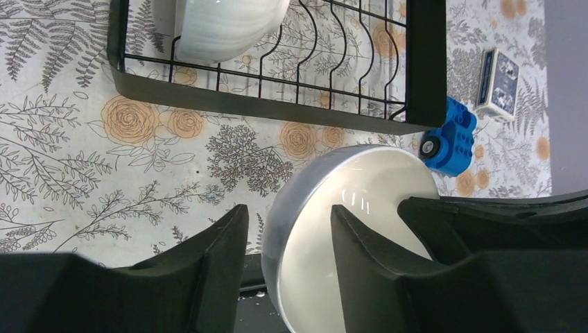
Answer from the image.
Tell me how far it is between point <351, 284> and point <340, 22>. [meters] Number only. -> 0.303
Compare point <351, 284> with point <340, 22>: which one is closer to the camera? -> point <351, 284>
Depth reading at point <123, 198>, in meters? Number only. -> 0.226
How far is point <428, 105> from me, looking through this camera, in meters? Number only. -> 0.307
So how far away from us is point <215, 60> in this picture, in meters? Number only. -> 0.199
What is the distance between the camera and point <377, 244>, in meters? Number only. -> 0.091
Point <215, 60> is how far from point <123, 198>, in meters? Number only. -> 0.126
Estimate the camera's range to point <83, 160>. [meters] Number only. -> 0.216
